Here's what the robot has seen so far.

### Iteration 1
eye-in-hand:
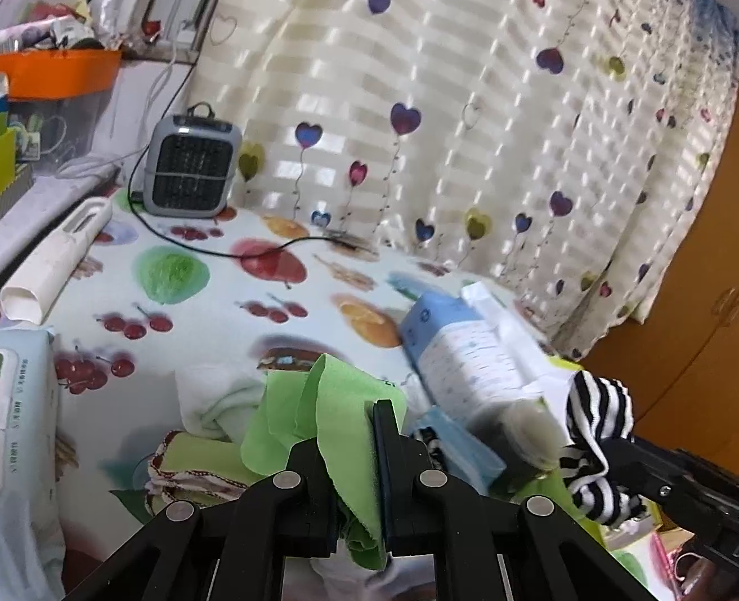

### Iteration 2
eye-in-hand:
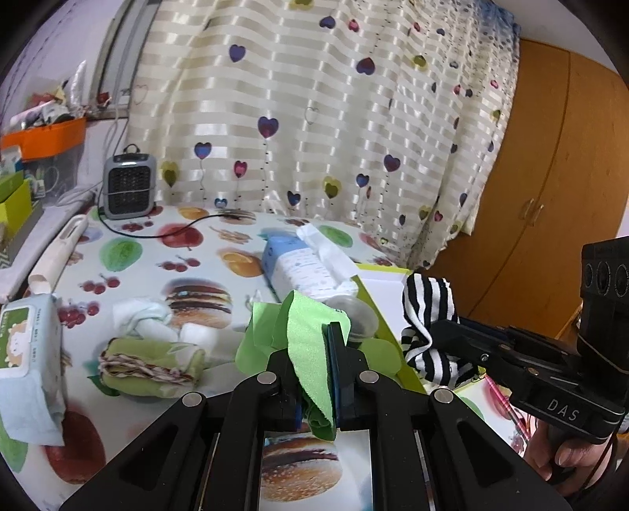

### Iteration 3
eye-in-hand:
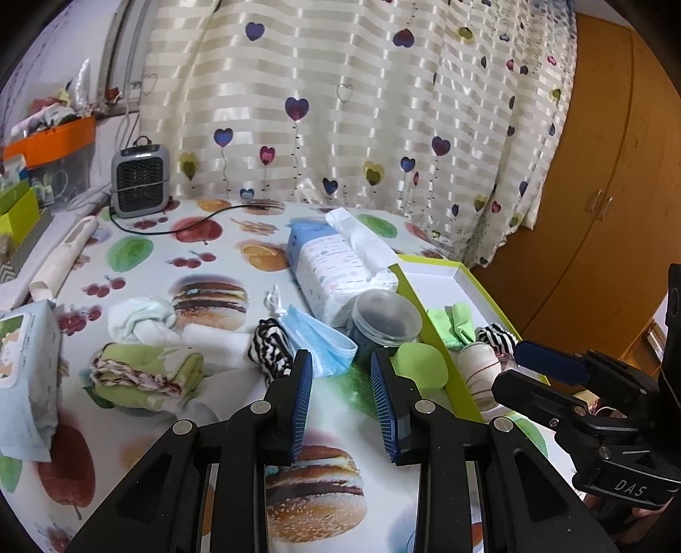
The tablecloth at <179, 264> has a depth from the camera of 0.31 metres.
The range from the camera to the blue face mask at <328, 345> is 0.24 metres.
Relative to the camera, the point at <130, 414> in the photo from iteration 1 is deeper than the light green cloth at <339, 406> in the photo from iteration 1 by 0.08 metres.
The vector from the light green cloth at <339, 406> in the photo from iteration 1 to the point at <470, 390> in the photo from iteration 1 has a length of 0.20 metres.
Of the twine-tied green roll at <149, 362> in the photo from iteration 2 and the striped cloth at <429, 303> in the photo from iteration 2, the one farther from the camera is the twine-tied green roll.
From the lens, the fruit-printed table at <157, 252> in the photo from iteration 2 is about 0.35 metres away.
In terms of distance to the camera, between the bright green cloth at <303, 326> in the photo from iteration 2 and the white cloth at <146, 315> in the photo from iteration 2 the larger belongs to the white cloth.
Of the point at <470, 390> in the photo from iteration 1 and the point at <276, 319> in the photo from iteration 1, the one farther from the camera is the point at <276, 319> in the photo from iteration 1.
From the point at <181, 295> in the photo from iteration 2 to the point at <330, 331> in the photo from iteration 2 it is 0.26 metres.
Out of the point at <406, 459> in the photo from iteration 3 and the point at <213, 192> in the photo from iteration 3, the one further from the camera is the point at <213, 192> in the photo from iteration 3.
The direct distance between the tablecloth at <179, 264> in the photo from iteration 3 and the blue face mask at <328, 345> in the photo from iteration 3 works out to 0.24 metres.
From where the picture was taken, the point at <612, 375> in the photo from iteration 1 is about 0.94 metres away.
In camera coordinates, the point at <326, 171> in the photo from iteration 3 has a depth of 0.66 metres.
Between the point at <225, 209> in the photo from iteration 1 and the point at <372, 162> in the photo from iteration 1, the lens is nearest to the point at <225, 209> in the photo from iteration 1.
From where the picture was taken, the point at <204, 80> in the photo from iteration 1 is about 0.41 metres away.
